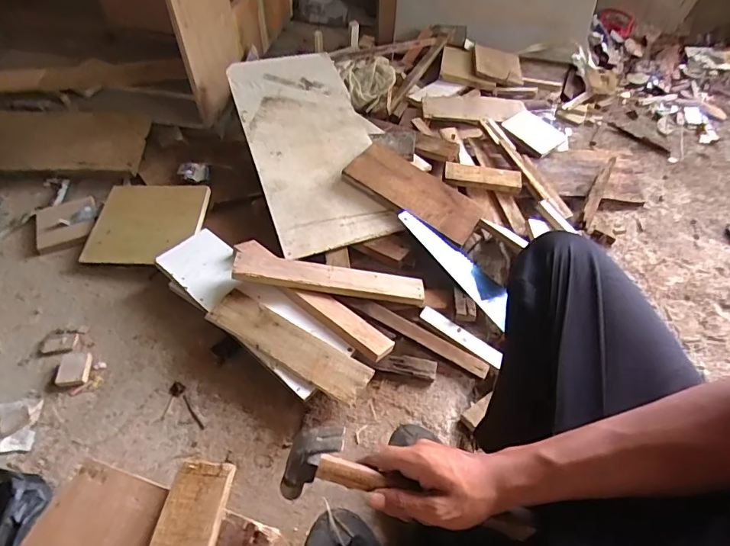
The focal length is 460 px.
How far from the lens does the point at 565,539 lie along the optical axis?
0.388 meters

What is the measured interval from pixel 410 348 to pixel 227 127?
30.66 inches

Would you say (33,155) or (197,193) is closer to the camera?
(197,193)

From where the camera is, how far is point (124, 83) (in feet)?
4.041

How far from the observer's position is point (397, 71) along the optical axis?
1272mm

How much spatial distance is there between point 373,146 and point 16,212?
31.92 inches

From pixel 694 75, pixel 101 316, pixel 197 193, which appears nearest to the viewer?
pixel 101 316

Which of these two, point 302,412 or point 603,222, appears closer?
point 302,412

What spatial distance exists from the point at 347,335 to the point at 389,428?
162 mm

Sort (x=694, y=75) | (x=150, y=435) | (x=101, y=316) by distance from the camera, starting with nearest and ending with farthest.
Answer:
(x=150, y=435)
(x=101, y=316)
(x=694, y=75)

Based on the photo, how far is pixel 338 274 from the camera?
2.727 ft

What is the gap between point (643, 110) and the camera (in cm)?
135.4

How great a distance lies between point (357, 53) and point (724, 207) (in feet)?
3.213

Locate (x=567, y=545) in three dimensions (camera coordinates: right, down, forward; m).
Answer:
(0.169, 0.227, 0.385)

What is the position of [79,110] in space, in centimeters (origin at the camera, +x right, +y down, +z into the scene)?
(-74.1, -42.4, 120.0)

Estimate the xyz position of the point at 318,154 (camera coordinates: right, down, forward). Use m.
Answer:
(-0.101, -0.256, 0.997)

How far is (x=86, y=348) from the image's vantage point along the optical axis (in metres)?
0.809

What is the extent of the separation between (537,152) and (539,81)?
0.348 meters

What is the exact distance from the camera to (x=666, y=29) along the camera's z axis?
153.7cm

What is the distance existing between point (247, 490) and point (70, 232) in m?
0.663

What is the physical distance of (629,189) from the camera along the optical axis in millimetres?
1112

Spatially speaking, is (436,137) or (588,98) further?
(588,98)

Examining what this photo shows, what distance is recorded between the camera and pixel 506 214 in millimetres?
1011
